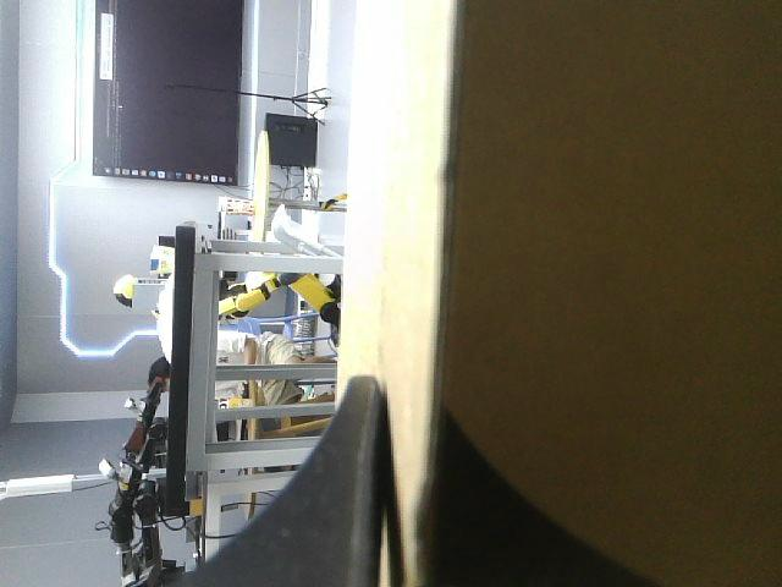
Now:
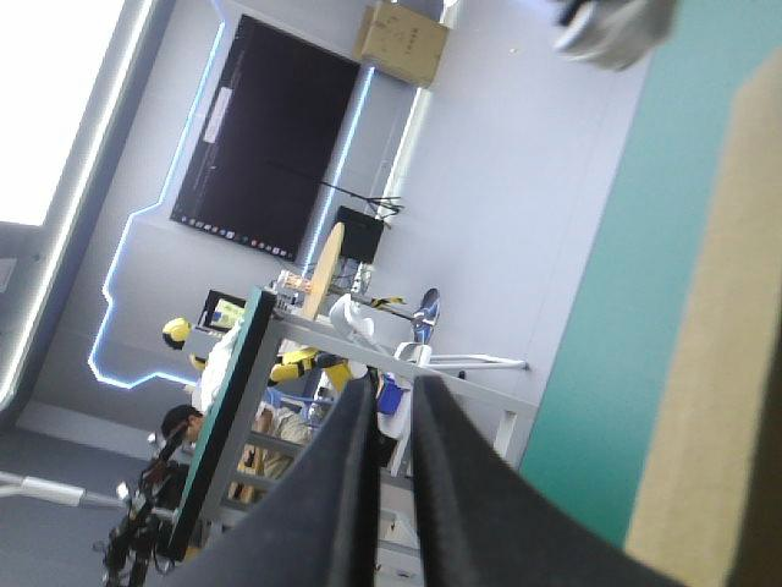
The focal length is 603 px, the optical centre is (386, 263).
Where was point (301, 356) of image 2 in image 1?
[263, 279]
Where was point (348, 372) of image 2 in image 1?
[316, 282]
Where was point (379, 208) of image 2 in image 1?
[307, 105]
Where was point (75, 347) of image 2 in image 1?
[44, 331]
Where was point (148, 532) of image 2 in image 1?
[145, 498]
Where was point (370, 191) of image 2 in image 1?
[294, 89]
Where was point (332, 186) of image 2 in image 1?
[253, 94]
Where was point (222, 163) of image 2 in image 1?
[128, 99]
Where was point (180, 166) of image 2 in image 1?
[84, 116]
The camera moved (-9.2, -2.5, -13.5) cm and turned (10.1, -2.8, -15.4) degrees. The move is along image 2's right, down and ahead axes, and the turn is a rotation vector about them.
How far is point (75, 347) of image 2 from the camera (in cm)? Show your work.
Match in image 1: (44, 331)
Lens distortion: small
Without the rotation = (44, 331) rotated by (-10.1, 2.8, 15.4) degrees = (55, 347)
Shift in x = 55 - 75 = -20 px
Pixels from centre = 55 - 386 = -331 px
Depth = (focal length * move right - pixels from centre * move ahead) / shift = (603 * (-9.2) - (-331) * (-13.5)) / (-20) = (-5547.6 - 4468.5) / (-20) = -10016.1 / (-20) = 500.8 cm
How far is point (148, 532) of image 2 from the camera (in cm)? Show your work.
Match in image 1: (145, 498)
Lens distortion: small
Without the rotation = (145, 498) rotated by (-10.1, 2.8, 15.4) degrees = (90, 547)
Shift in x = 90 - 148 = -58 px
Pixels from centre = 90 - 386 = -296 px
Depth = (focal length * move right - pixels from centre * move ahead) / shift = (603 * (-9.2) - (-296) * (-13.5)) / (-58) = (-5547.6 - 3996) / (-58) = -9543.6 / (-58) = 164.5 cm
